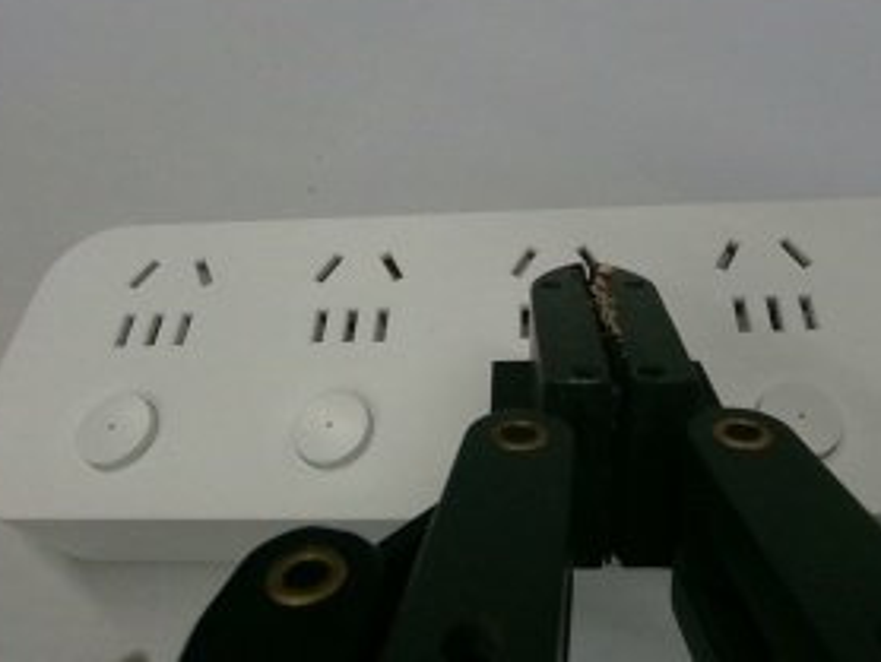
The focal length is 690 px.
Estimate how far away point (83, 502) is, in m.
0.121
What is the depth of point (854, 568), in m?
0.053
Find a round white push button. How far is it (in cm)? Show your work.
Location: (334, 422)
Edge pixels: (293, 430), (369, 430)
Apparent span = 369 - 293 = 76 px
Real span ≈ 1.4 cm
Distance from the camera = focal length · real span / apparent span = 690 · 1.4 / 76 = 12.7 cm
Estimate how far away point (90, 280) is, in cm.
15.0
